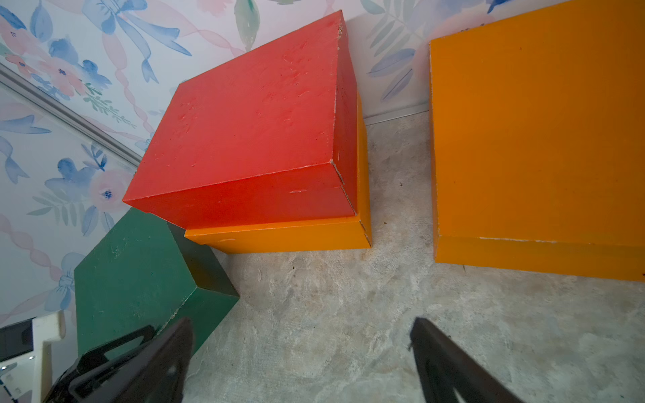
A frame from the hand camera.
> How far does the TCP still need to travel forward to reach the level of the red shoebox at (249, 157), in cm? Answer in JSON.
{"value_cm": 19.2}
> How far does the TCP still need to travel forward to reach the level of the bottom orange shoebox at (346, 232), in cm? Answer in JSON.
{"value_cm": 22.6}
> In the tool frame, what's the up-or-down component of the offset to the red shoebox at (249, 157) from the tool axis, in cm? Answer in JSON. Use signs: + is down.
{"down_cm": -1.4}
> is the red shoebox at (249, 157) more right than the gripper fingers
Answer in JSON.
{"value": false}
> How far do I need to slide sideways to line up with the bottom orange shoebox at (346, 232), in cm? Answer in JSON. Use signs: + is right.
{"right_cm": 5.5}
